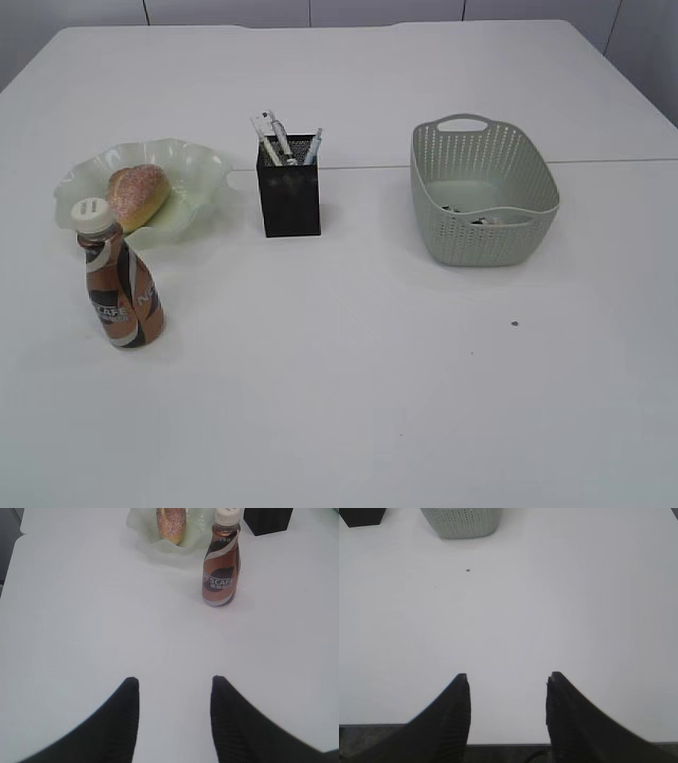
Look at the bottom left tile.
[request] How should I move — left/right, up/down — so the gripper aims at the coffee at (222,566)?
[reply] 7.3 centimetres to the right and 1.8 centimetres up.
[request] Project the fingertip-to-coffee at (222,566) vector onto the approach axis: how long is it?
[reply] Still 28.6 centimetres.
